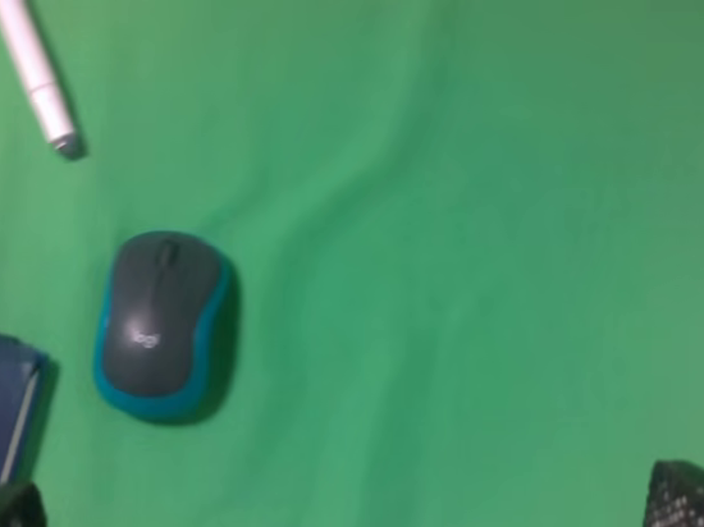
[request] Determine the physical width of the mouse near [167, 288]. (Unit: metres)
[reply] 0.055 metres
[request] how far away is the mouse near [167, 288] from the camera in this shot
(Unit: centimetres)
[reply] 38.4 centimetres
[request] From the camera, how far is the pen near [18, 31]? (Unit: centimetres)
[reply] 44.6 centimetres
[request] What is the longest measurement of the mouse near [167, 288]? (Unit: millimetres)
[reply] 96 millimetres
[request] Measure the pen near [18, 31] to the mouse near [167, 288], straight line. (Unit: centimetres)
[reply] 18.6 centimetres
